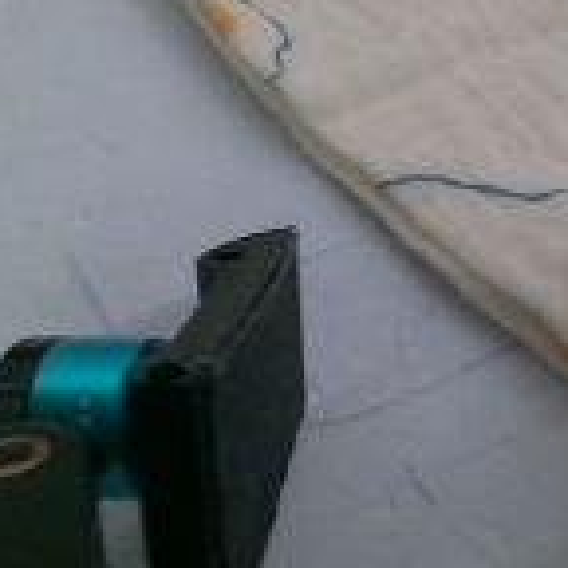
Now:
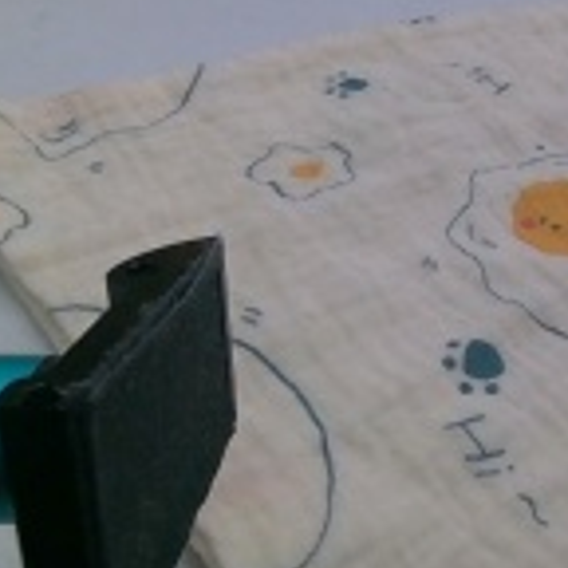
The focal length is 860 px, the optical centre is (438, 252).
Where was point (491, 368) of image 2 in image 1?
out of view
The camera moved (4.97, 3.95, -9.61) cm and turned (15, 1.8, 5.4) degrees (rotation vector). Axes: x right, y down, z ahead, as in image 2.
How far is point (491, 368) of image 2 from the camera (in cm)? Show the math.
Match in image 1: out of view, so can't triangulate
Depth ≈ 19.8 cm
